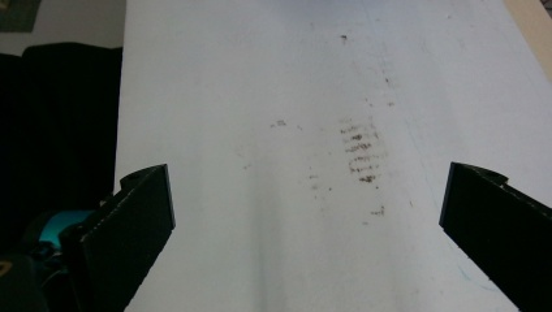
[request] Distance of pixel x=422, y=202 from the lens in mm?
[reply] 271 millimeters
[request] Give me the depth of pixel x=484, y=286. (in mm)
[reply] 248 millimeters
[request] Need depth of pixel x=415, y=125 from the camera. (in mm)
[reply] 300 millimeters
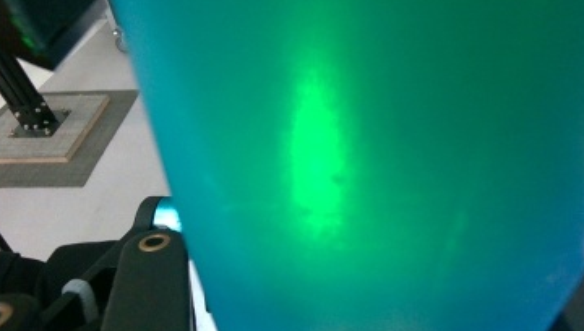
[request] Distance of pixel x=464, y=21 from the lens in mm?
[reply] 39 millimeters
[request] Give me the depth of pixel x=77, y=317. (in mm)
[reply] 73 millimeters
[request] Need depth of pixel x=104, y=154 from the camera. (in mm)
[reply] 1014 millimeters
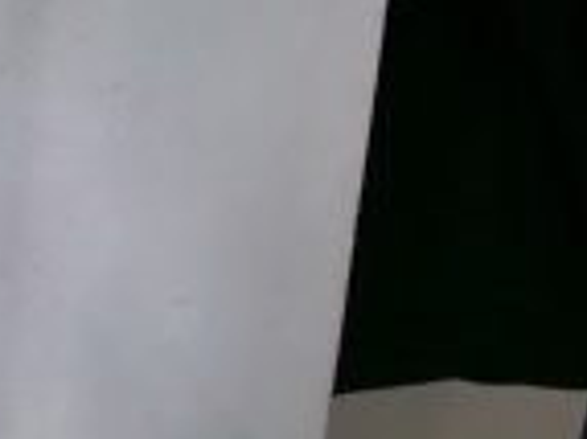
[request] Distance of pixel x=252, y=404 from the lens in mm?
[reply] 337 millimeters
[request] Give me the depth of pixel x=22, y=420. (in mm)
[reply] 315 millimeters
[request] Need depth of pixel x=568, y=96 from the camera. (in mm)
[reply] 397 millimeters
